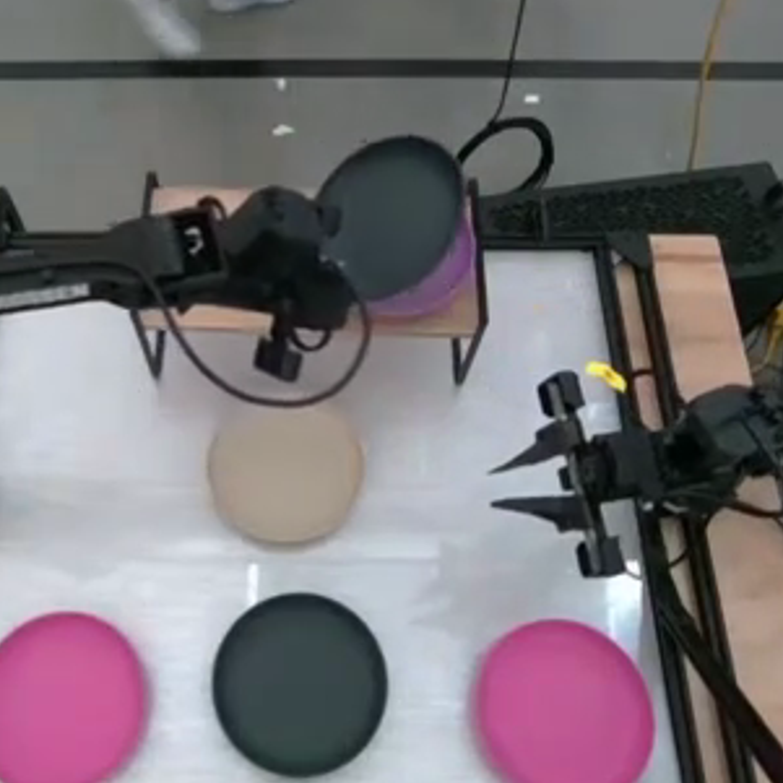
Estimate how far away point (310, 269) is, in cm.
77.8
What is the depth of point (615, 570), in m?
0.683
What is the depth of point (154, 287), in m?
0.695
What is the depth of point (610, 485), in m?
0.705
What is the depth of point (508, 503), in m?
0.715
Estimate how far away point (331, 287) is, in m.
0.762
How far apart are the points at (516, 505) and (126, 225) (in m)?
0.412
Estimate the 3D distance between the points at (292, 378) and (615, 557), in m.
0.338
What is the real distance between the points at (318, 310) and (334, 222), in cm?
9.3
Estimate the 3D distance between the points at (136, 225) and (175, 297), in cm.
7.0
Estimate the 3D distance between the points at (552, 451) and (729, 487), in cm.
29.4
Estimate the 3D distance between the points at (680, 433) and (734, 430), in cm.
5.4
